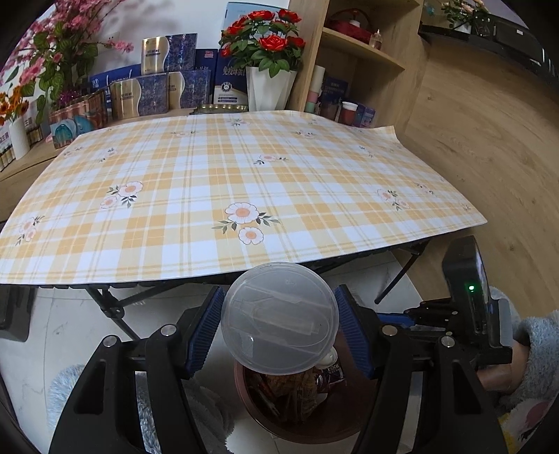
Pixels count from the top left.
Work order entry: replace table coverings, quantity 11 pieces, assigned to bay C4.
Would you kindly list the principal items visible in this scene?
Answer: Table with tablecloth, flowers, boxes, shelves, round lid, bowl
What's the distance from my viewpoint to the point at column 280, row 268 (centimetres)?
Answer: Roughly 13.6cm.
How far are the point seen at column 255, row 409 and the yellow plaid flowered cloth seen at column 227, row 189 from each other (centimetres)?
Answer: Roughly 30.5cm.
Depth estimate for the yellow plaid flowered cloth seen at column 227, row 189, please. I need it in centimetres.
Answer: Roughly 28.4cm.
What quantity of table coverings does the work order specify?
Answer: 11 pieces
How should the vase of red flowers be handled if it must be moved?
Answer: Grasp the white vase firmly by its body and keep it upright, avoiding the blooms.
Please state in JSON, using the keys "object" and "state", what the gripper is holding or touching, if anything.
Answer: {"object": "round white lid-like object", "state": "held between the gripper fingers"}
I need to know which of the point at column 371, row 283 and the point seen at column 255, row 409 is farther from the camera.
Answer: The point at column 371, row 283.
